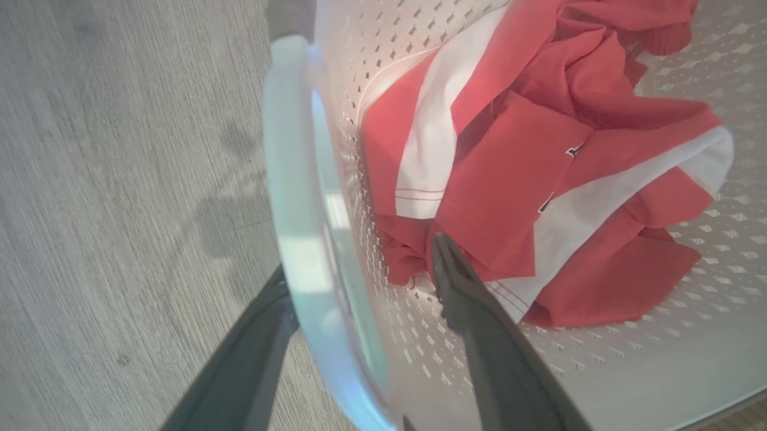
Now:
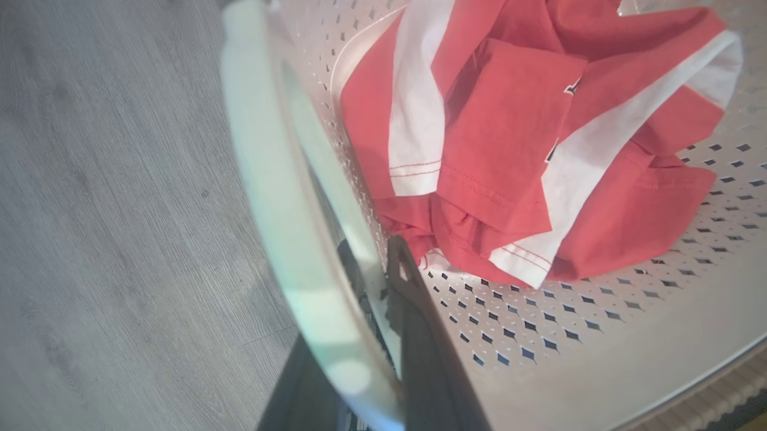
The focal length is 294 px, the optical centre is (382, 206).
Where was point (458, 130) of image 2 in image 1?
moved
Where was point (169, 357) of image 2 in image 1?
out of view
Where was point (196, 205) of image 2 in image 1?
[107, 376]
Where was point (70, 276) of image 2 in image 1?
out of view
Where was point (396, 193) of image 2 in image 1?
moved
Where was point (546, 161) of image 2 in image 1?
moved
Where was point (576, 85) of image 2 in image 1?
moved
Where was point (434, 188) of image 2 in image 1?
moved
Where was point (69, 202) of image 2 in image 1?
out of view
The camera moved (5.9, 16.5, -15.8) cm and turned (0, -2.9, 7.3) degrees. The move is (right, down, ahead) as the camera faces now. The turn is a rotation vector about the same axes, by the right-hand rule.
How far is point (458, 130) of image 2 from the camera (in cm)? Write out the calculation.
Same point in image 1: it moved, so can't triangulate
Depth: about 14.8 cm
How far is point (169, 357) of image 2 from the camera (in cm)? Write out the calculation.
Same point in image 1: out of view, so can't triangulate
Depth: about 42.3 cm
